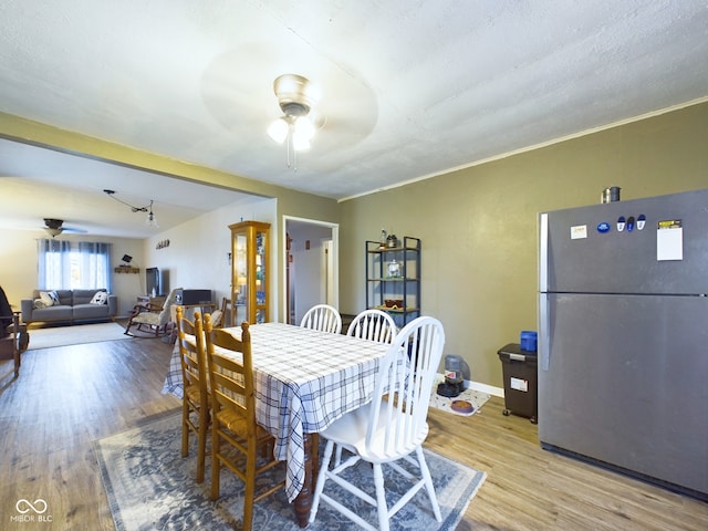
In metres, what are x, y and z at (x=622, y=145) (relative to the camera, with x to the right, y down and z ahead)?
(2.10, -0.94, 2.33)

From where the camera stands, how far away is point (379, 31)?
1.41 meters

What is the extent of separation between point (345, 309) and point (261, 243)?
1.53 meters

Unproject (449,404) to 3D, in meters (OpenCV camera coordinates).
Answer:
(0.90, 1.31, 2.80)

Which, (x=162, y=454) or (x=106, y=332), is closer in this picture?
(x=162, y=454)

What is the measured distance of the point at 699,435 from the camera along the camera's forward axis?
1566 millimetres

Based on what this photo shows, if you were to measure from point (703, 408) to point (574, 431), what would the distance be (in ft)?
2.08

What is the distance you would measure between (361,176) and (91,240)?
888 centimetres

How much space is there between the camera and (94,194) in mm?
4207

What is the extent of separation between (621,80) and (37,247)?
11247 millimetres

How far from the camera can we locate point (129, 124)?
2230 millimetres

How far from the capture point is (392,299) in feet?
12.6

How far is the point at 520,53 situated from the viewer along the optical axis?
5.08 ft

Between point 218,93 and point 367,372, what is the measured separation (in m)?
1.91

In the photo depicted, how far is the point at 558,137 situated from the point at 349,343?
98.0 inches

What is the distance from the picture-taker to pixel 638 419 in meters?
1.72

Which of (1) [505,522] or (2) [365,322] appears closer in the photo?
(1) [505,522]

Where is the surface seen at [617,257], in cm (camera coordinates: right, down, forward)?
(159, -5, 180)

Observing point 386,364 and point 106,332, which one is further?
point 106,332

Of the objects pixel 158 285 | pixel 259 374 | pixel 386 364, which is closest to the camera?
pixel 386 364

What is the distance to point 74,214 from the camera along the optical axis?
5.48 metres

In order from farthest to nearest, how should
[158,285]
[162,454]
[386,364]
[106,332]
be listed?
1. [158,285]
2. [106,332]
3. [162,454]
4. [386,364]

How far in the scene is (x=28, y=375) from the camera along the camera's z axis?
3586mm
